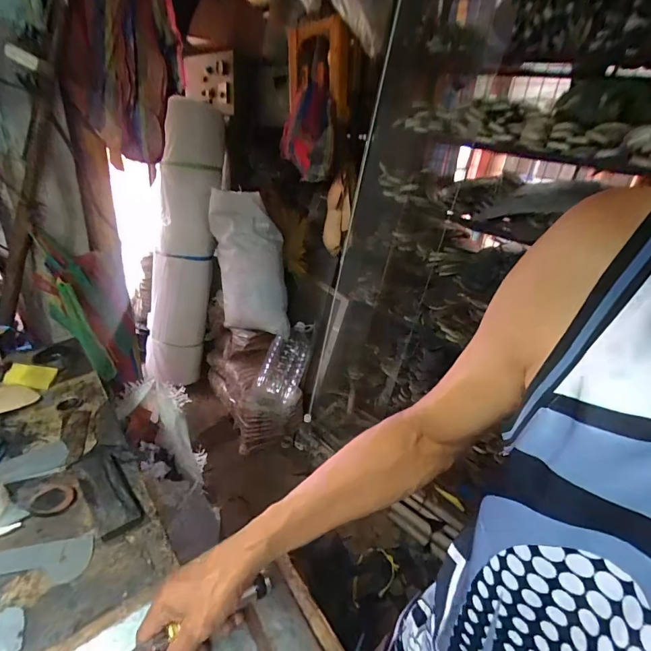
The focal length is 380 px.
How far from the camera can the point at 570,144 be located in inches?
40.87

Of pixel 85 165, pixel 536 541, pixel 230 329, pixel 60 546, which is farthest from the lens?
pixel 230 329

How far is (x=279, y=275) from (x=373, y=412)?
0.872 metres

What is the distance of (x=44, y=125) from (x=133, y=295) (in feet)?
6.469

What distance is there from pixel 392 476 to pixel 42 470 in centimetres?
60.0

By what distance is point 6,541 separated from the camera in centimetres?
50.8

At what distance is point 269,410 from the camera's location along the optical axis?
1.711 metres

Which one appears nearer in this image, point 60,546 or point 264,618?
point 264,618

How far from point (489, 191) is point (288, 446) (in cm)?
134.6

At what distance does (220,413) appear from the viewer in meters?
2.016

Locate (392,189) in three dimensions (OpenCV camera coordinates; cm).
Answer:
(26.2, -53.3, 147.7)

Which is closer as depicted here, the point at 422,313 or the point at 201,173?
the point at 422,313

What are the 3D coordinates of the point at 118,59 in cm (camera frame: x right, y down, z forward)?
(-41.6, -53.5, 76.1)

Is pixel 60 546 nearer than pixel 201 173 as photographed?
Yes

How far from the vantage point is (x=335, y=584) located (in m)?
1.316

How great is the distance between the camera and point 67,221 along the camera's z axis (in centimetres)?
90.7

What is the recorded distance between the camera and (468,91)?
1.525m

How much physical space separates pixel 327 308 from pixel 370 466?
1.461 metres

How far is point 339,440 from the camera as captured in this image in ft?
5.870

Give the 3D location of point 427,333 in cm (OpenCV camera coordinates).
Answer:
(41.8, 3.5, 154.9)

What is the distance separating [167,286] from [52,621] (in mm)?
1604

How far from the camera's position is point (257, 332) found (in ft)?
6.392

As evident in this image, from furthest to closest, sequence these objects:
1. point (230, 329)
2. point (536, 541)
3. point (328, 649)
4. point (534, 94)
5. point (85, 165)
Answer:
1. point (230, 329)
2. point (534, 94)
3. point (85, 165)
4. point (328, 649)
5. point (536, 541)
